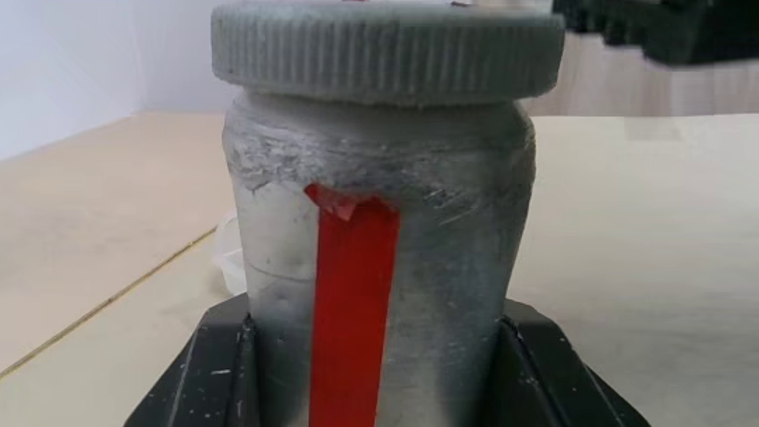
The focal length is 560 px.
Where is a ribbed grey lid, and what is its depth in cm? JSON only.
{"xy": [387, 48], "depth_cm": 5.8}
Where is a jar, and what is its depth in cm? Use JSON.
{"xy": [369, 358], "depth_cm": 7.2}
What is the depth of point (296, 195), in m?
0.066
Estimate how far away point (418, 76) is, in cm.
5.9
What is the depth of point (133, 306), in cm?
31.0
